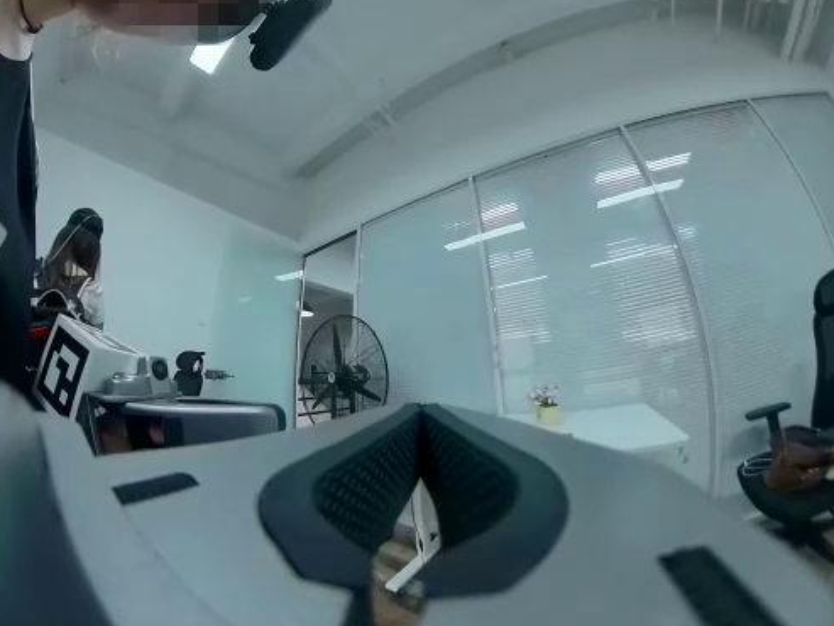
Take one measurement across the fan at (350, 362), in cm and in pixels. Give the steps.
Physical size ~ 61.7 cm
Edges: (299, 378), (383, 353)
Apparent size = sqrt((383 - 299)**2 + (378 - 353)**2) = 88 px
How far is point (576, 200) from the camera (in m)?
1.34
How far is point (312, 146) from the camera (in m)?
2.49
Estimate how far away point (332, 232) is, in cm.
249.6
